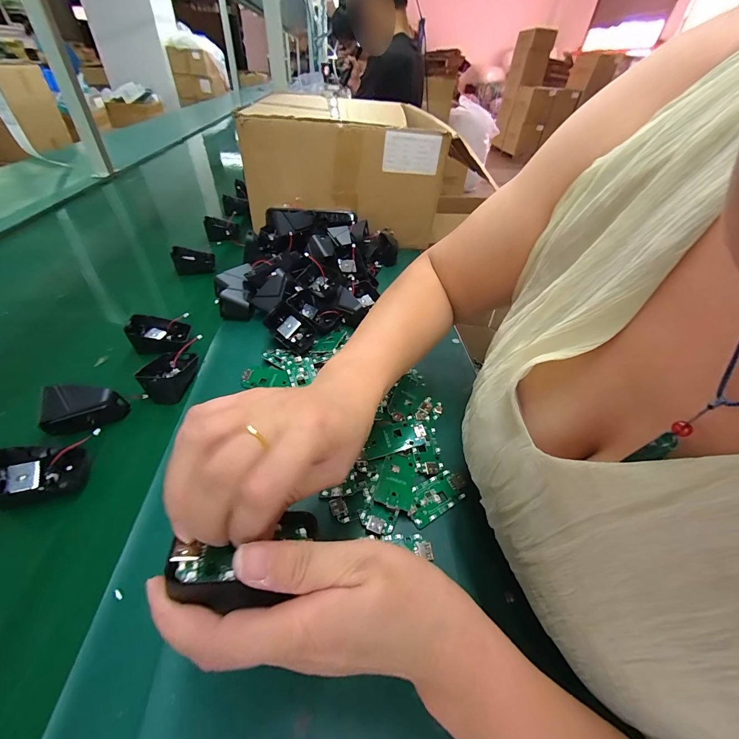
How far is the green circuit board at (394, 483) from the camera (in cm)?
30.4
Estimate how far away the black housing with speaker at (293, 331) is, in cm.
44.0
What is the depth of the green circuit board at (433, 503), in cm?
30.2
